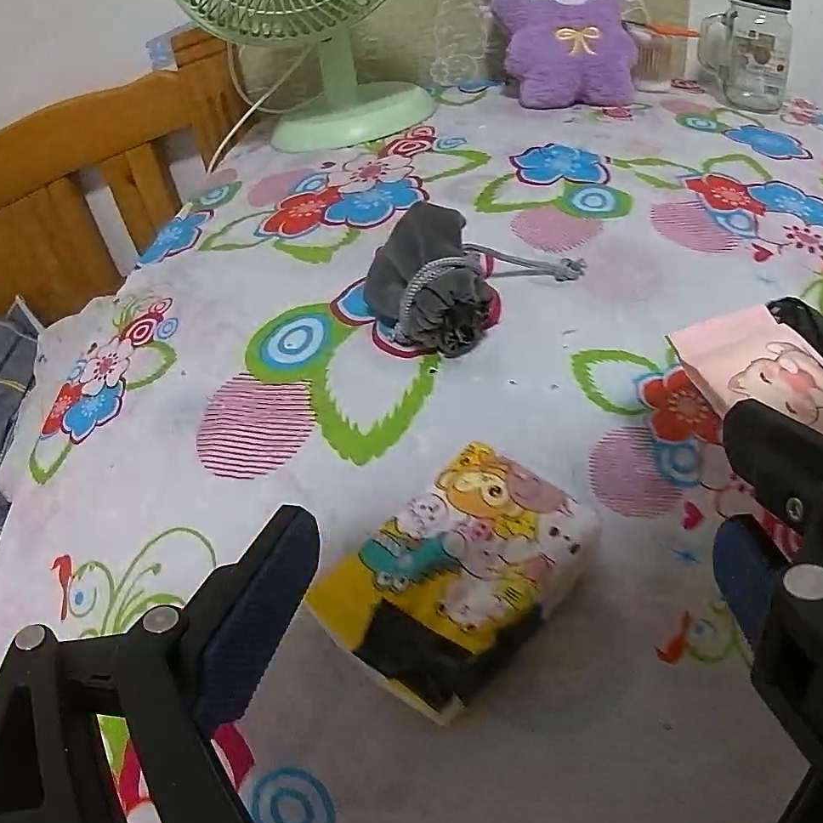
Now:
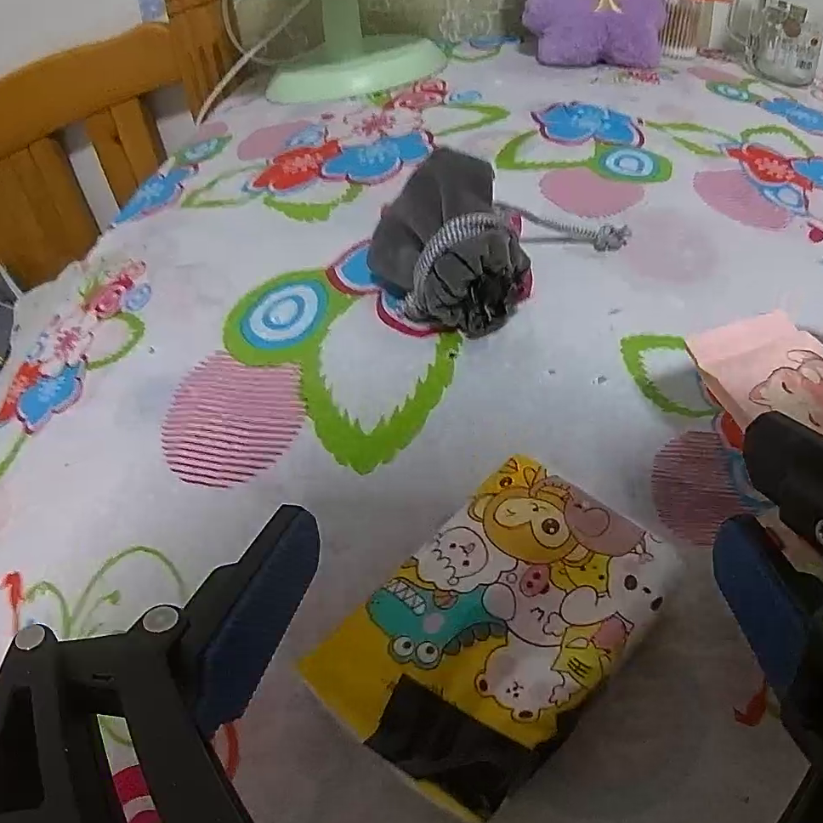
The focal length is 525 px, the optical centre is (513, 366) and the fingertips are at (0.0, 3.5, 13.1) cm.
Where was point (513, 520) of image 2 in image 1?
[467, 487]
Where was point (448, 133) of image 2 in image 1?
[435, 178]
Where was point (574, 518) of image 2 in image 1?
[513, 485]
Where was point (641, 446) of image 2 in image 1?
[584, 439]
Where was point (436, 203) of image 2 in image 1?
[415, 248]
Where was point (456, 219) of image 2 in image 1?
[431, 262]
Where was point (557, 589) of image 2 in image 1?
[498, 537]
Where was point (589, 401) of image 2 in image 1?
[542, 405]
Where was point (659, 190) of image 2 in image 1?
[617, 224]
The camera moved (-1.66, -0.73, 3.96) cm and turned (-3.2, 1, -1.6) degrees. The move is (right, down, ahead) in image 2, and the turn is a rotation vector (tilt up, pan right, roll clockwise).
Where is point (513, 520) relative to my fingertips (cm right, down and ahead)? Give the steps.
Match in image 1: (467, 487)
Lens distortion: small
With the camera's turn undone = (467, 487) rotated by (3.2, -1, 1.6) degrees = (455, 455)
Parallax in y = 455 - 520 = -65 px
Pixels from centre = 455 - 366 = 89 px
Depth = (focal length * move down - pixels from centre * move ahead) / parallax = (525 * (-0.73) - 89 * 3.96) / (-65) = (-383.25 - 352.44) / (-65) = -735.69 / (-65) = 11.3 cm
Right of the camera = (x - centre x) * depth / focal length = (513 - 513) * 11.3 / 525 = 0.0 cm
Down from the camera = (y - centre y) * depth / focal length = (520 - 366) * 11.3 / 525 = 3.3 cm
Offset = (right, down, depth) - fingertips = (0.0, 3.3, 11.3) - (0.0, 3.5, 13.1) = (0.0, -0.2, -1.8) cm
Is that point where the fingertips would close? yes
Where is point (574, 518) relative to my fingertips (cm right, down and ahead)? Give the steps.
Match in image 1: (513, 485)
Lens distortion: small
With the camera's turn undone = (513, 485) rotated by (3.2, -1, 1.6) degrees = (501, 454)
Parallax in x = 501 - 574 = -73 px
Pixels from centre = 501 - 513 = -12 px
Depth = (focal length * move right - pixels from centre * move ahead) / parallax = (525 * (-1.66) - (-12) * 3.96) / (-73) = (-871.5 - (-47.52)) / (-73) = -823.98 / (-73) = 11.3 cm
Right of the camera ~ 1.4 cm
Down from the camera ~ 3.4 cm
Offset = (right, down, depth) - fingertips = (1.4, 3.4, 11.3) - (0.0, 3.5, 13.1) = (1.4, -0.1, -1.8) cm
Is that point where the fingertips would close? yes
